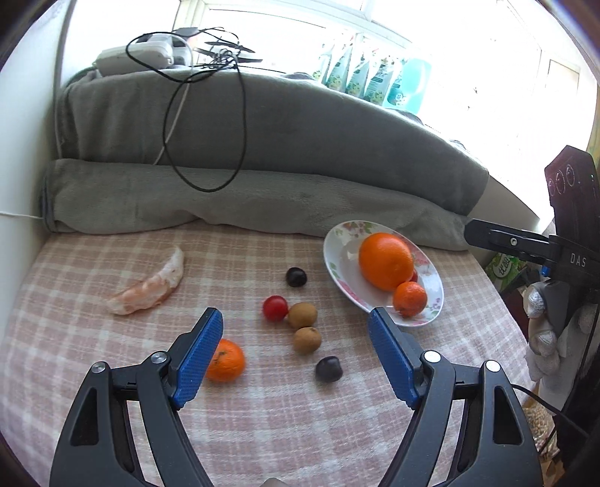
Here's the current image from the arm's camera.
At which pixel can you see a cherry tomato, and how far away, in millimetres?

(275, 308), 214 millimetres

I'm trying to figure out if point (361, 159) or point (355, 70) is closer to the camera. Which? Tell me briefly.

Looks like point (361, 159).

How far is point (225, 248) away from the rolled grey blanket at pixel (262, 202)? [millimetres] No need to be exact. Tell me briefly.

75 millimetres or so.

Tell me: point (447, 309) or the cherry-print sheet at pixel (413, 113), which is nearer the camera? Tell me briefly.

I can't tell, because I don't see any cherry-print sheet.

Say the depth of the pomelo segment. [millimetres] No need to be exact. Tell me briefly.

Its depth is about 187 millimetres.

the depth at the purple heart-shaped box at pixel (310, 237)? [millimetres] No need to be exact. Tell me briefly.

I can't find the purple heart-shaped box in this picture.

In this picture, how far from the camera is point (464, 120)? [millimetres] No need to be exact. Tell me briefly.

Roughly 1014 millimetres.

